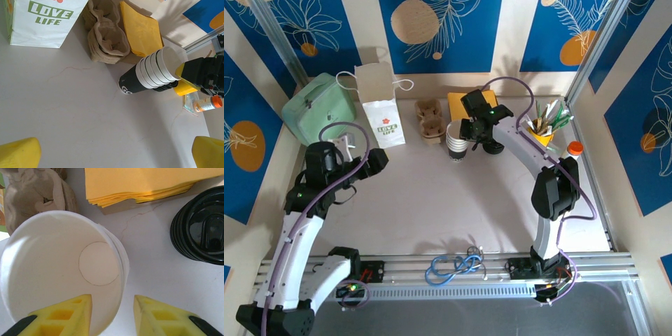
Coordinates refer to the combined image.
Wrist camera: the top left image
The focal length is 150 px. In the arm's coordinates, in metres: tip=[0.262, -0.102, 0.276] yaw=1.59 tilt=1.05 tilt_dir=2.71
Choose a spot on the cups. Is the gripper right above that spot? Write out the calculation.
Cups: at (152, 71)
Going straight down, the gripper lands at: (32, 156)
Error right in the image ≈ 0.198 m
Error up in the image ≈ 0.185 m
Image right, in the arm's axes = (cos(yaw), sin(yaw)) = (cos(1.59), sin(1.59)) = (-0.019, 1.000)
Image up, in the arm's axes = (-sin(yaw), cos(yaw)) = (-1.000, -0.019)
Move = error right × image right + error up × image up = 0.198 × (-0.019, 1.000) + 0.185 × (-1.000, -0.019) = (-0.189, 0.194) m
New position = tip + move = (0.262, -0.102) + (-0.189, 0.194) = (0.073, 0.092) m
Distance to move = √((-0.189)² + 0.194²) = 0.271 m
Lined up (within 0.02 m)? 0.271 ≥ 0.02, so no
